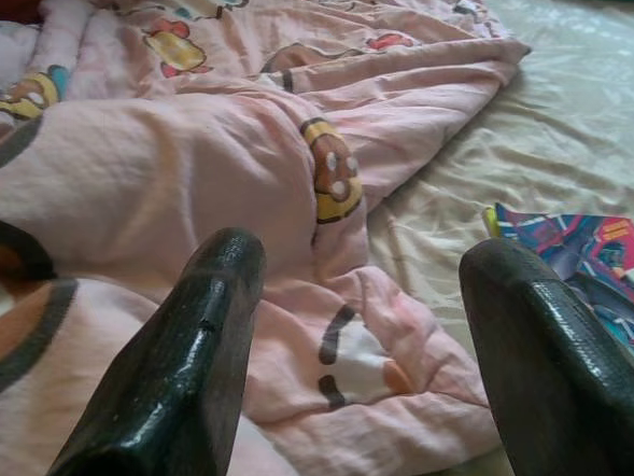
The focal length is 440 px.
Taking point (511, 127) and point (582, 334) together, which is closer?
point (582, 334)

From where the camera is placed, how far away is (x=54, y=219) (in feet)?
0.613

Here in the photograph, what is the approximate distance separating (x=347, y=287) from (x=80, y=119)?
0.618 feet

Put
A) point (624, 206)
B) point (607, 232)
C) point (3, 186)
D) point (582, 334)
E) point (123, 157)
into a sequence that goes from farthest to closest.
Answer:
point (624, 206) → point (607, 232) → point (123, 157) → point (3, 186) → point (582, 334)

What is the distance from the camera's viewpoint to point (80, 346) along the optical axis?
0.167 metres

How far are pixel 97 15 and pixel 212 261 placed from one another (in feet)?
2.038

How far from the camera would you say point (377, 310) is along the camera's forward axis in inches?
11.44

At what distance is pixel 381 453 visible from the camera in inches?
9.04

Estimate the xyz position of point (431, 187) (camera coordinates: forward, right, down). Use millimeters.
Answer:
(411, 109, -48)

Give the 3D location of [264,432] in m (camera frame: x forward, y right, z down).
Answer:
(0.226, -0.028, 0.101)

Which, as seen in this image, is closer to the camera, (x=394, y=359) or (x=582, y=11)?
(x=394, y=359)

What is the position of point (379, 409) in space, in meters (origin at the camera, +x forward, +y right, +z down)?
(0.245, 0.035, 0.098)

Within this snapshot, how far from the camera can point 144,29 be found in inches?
21.36

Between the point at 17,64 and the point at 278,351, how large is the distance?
32.5 centimetres

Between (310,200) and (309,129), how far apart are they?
5.3 centimetres

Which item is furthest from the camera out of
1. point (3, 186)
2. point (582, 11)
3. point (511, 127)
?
point (582, 11)

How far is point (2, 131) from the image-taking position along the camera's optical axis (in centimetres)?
29.9

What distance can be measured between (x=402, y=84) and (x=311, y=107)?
0.202 m

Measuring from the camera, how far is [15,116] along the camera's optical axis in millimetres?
311

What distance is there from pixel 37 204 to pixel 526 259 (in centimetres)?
18.8

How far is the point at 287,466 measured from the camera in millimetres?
165

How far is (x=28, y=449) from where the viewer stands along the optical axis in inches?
5.68

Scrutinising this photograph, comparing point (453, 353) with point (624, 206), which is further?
point (624, 206)
